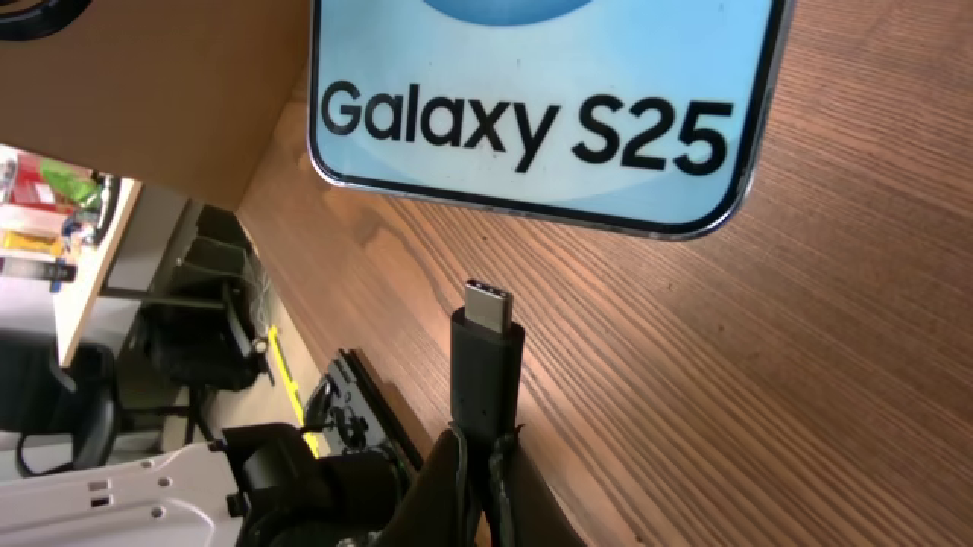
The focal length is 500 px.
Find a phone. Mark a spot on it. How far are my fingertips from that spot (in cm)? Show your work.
Where the fingertips would meet: at (480, 453), depth ≈ 9.5 cm
Phone: at (569, 111), depth ≈ 6.7 cm
Forward = object depth - fingertip depth = 6.7 - 9.5 = -2.8 cm
Right of the fingertips ≈ 1.2 cm
Down from the fingertips ≈ -5.7 cm
Total distance = √(forward² + right² + down²) = √((-2.8)² + 1.2² + (-5.7)²) = 6.5 cm
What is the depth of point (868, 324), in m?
0.248
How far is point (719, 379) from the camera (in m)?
0.288
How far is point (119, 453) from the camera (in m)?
2.300
